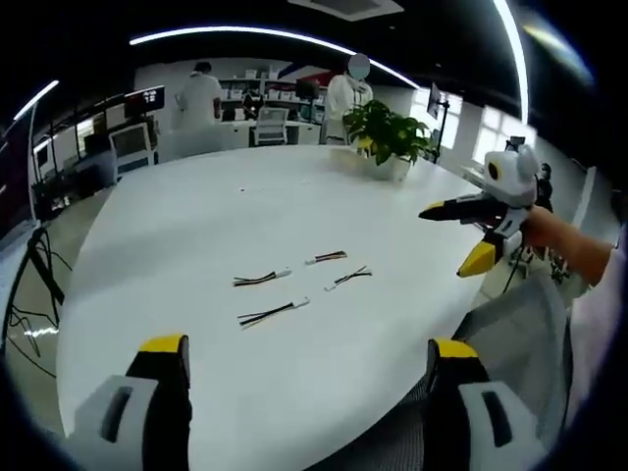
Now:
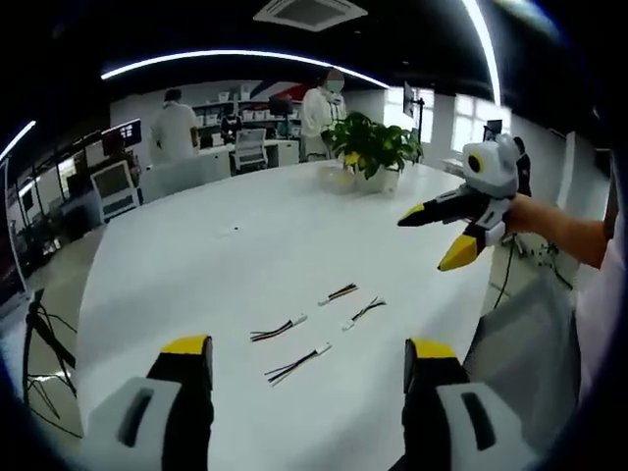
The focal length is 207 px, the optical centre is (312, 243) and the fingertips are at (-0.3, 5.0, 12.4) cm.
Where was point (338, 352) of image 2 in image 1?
[315, 308]
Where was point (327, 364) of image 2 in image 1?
[302, 317]
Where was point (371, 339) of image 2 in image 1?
[351, 302]
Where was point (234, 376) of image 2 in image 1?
[209, 315]
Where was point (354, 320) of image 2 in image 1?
[337, 283]
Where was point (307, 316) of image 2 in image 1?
[291, 271]
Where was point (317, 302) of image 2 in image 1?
[304, 261]
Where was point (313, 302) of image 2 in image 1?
[300, 261]
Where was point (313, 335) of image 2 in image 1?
[294, 289]
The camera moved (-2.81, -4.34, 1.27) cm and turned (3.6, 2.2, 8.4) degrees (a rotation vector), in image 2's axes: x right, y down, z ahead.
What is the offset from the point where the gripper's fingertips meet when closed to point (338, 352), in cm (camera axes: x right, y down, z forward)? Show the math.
Same point in image 1: (315, 308)
Lens distortion: too large to triangulate
Depth ~ 25.6 cm
Right of the camera ~ 3.5 cm
Down from the camera ~ 15.0 cm
From the fingertips = (right, down, depth) - fingertips = (3.5, 15.0, 25.6) - (-0.3, 5.0, 12.4) = (3.8, 10.0, 13.2) cm
Is that point where the fingertips would close? no
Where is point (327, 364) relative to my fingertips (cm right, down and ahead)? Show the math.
Same point in image 1: (302, 317)
Lens distortion: too large to triangulate
Depth ~ 24.1 cm
Right of the camera ~ 1.9 cm
Down from the camera ~ 16.0 cm
From the fingertips = (right, down, depth) - fingertips = (1.9, 16.0, 24.1) - (-0.3, 5.0, 12.4) = (2.2, 11.0, 11.7) cm
Is that point where the fingertips would close? no
